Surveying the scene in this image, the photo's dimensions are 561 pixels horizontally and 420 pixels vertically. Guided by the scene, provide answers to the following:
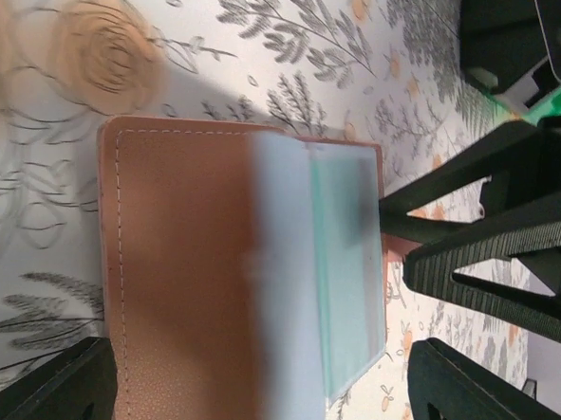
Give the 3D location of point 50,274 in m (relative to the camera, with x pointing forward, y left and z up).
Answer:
(0.086, 0.050, -0.014)

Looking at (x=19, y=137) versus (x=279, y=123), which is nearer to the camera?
(x=19, y=137)

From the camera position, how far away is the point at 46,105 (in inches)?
3.34

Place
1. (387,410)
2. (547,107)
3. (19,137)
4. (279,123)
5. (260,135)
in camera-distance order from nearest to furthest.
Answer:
1. (19,137)
2. (260,135)
3. (279,123)
4. (387,410)
5. (547,107)

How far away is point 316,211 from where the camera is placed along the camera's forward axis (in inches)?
5.50

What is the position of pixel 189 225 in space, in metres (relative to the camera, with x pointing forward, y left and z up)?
(0.096, 0.022, -0.004)

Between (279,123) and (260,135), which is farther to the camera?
(279,123)

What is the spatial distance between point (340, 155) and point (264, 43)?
0.162 feet

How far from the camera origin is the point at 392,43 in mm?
228

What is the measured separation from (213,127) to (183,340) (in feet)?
0.169

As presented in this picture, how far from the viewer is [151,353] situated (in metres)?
0.094

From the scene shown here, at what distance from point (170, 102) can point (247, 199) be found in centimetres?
3.6

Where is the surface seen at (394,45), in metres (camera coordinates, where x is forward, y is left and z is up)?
(0.231, -0.062, 0.091)

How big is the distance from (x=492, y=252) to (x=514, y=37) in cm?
23.3

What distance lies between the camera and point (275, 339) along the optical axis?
4.07 inches

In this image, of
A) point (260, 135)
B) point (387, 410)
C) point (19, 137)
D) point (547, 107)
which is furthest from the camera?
point (547, 107)

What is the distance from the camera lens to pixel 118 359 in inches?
3.63

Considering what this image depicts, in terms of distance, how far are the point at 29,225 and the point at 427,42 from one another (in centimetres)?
26.6

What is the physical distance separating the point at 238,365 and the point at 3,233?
6.1 cm

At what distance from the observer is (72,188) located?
0.295 feet

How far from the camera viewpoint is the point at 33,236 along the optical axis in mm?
83

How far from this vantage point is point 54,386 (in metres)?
0.068

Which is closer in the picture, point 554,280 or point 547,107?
point 554,280
